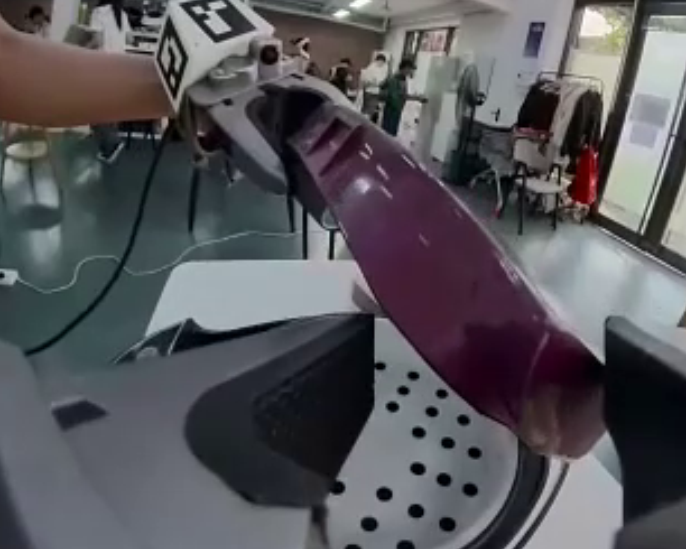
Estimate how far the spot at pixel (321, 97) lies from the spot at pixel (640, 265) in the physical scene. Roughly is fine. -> 3.2 meters
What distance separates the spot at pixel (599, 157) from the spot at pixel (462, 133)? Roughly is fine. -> 1.8 meters
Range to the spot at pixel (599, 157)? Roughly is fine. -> 2.7 meters
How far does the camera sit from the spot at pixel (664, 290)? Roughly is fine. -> 1.9 meters
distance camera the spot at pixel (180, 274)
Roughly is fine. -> 0.7 meters
